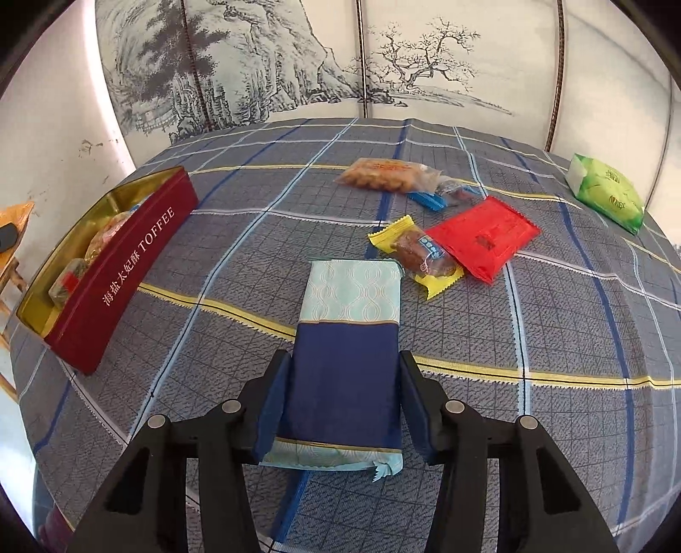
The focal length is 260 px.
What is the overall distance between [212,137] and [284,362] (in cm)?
64.6

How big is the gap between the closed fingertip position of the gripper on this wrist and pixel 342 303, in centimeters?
3.0

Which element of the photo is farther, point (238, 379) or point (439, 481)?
point (238, 379)

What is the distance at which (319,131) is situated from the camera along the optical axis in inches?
16.23

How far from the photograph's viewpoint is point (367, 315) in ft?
0.42

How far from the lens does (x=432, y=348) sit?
13.3 cm

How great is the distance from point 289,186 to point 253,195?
4.1cm

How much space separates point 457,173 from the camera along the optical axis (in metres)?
0.27

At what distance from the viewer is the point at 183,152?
475 millimetres

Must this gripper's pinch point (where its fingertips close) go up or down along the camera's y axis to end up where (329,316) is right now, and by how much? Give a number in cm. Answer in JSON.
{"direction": "up", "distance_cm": 2.3}

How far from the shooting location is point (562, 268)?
16.2 cm

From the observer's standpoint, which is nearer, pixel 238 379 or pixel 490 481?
pixel 490 481

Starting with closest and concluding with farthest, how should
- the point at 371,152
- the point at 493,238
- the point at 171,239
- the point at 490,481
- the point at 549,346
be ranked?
the point at 490,481 → the point at 549,346 → the point at 493,238 → the point at 171,239 → the point at 371,152

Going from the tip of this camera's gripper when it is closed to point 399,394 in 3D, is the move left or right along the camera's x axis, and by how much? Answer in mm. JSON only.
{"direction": "right", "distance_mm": 23}

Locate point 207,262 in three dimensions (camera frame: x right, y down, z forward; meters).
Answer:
(-0.108, -0.021, 0.192)

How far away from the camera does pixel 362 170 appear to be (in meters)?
0.24

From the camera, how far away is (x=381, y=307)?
131mm

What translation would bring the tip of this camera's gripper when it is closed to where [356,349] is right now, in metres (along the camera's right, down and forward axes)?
(0.006, -0.009, -0.014)

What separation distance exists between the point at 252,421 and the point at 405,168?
237 millimetres

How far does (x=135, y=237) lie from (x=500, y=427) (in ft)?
0.89

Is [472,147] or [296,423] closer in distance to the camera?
[296,423]

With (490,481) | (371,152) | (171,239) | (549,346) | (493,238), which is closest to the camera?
(490,481)

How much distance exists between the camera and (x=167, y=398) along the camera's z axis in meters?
0.12

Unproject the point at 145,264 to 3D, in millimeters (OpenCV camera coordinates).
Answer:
(-179, -22, 189)

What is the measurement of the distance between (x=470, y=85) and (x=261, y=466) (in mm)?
735

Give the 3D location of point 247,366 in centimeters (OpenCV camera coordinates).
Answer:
(-5.1, 4.3, 13.3)

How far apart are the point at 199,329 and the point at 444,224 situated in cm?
18.6
